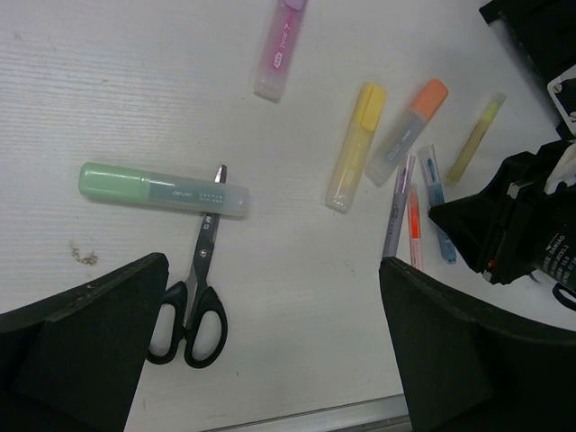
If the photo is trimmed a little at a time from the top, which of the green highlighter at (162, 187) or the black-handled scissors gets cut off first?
the green highlighter
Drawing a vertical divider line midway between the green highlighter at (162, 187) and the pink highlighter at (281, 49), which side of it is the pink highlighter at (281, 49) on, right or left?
right
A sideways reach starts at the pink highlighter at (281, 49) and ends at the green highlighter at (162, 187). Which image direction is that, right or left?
left
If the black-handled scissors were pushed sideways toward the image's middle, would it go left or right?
right
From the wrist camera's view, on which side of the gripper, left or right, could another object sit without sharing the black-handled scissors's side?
right
